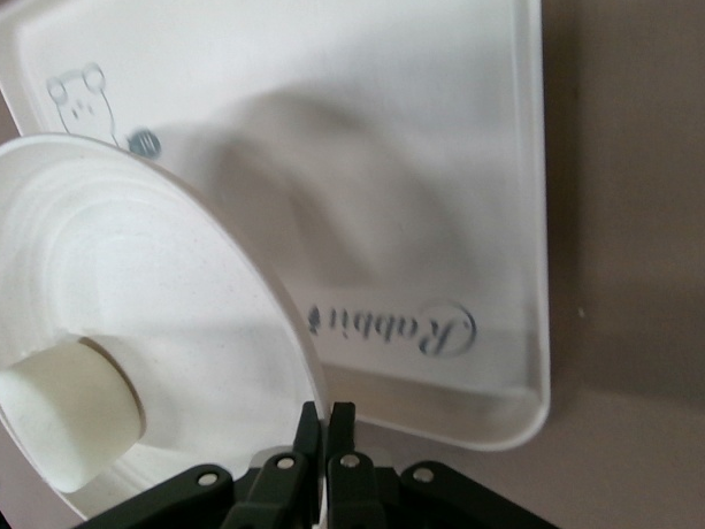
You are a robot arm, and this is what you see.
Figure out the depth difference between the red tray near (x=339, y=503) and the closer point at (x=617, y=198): Can't see any red tray.
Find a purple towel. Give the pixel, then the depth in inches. Not visible.
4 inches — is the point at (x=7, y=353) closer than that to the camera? Nope.
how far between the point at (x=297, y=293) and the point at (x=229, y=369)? 2.0 inches.
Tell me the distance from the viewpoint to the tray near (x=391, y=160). 6.7 inches.
